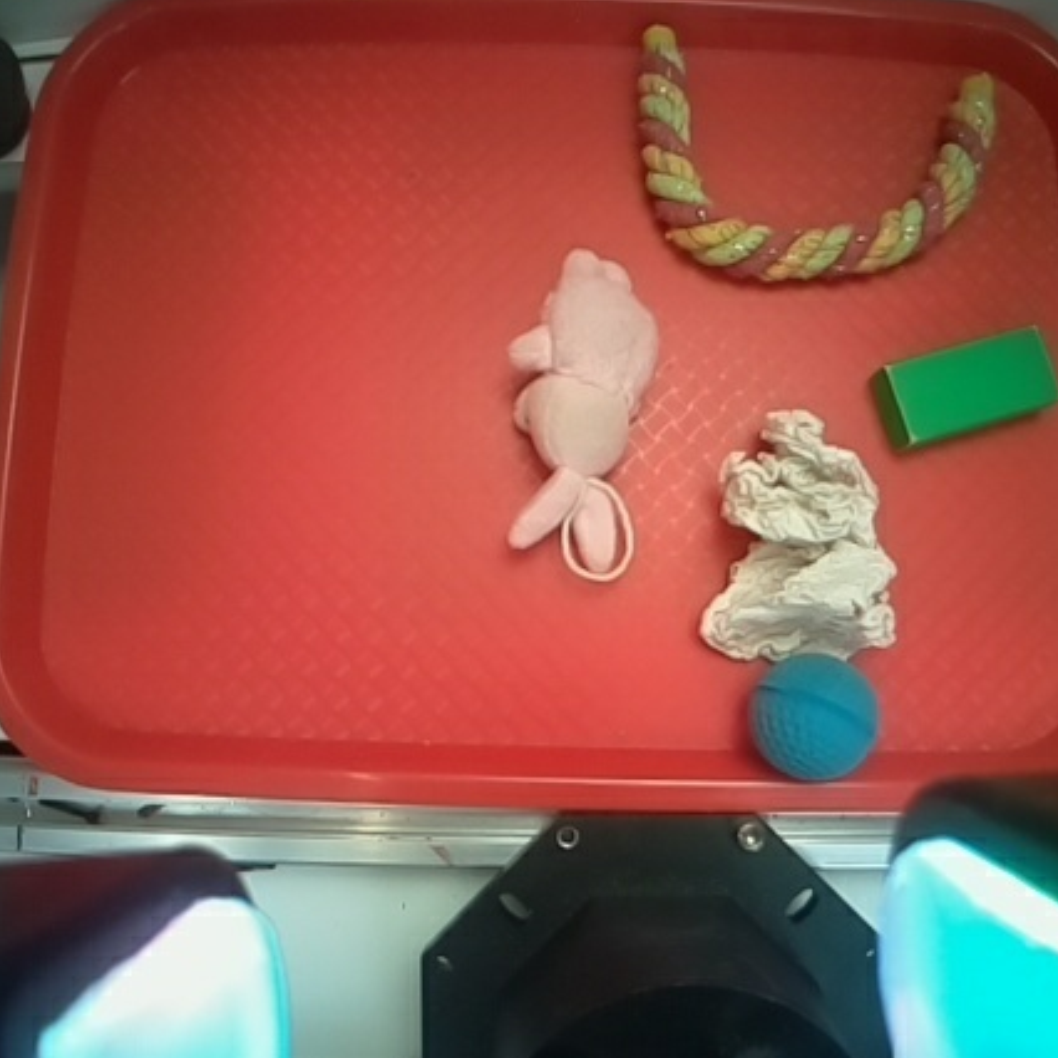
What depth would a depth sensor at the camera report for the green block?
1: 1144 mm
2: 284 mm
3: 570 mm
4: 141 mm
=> 2
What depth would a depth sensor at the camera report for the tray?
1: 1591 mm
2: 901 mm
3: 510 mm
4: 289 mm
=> 4
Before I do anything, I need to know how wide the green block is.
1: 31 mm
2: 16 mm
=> 1
